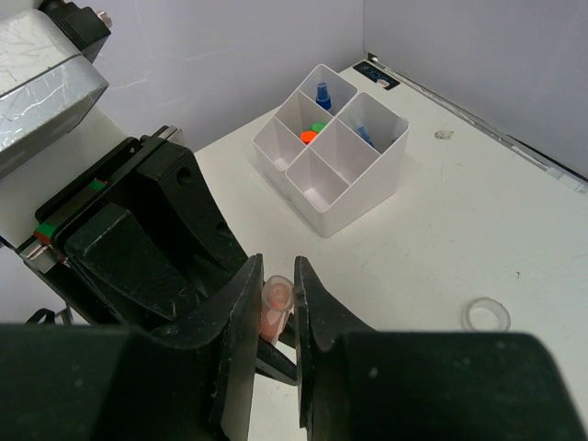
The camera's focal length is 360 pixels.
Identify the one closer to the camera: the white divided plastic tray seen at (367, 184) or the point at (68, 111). The point at (68, 111)
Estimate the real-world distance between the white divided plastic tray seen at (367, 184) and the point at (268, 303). Roughly 37.9 centimeters
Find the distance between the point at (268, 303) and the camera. Roughly 13.3 centimeters
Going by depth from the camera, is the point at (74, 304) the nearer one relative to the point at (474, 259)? Yes
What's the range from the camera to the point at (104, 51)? Roughly 52.3 centimeters
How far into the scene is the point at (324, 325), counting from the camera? Roughly 7.9 centimeters
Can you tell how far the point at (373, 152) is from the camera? Roughly 46.2 centimeters
